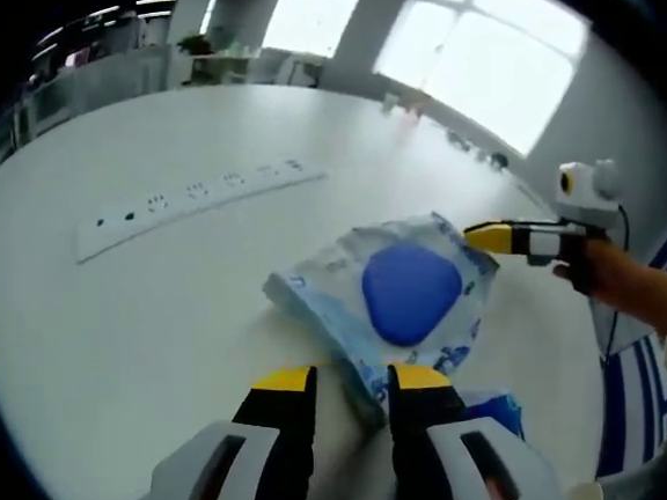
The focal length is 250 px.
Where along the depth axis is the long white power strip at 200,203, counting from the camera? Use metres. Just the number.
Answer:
0.197
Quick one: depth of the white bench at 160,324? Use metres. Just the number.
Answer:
0.116
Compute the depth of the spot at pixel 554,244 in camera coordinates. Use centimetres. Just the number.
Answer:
16.0
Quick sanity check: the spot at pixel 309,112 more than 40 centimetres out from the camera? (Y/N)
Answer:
Y
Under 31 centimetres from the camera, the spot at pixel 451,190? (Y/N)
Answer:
N
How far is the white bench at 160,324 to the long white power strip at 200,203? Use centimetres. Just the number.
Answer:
12.0
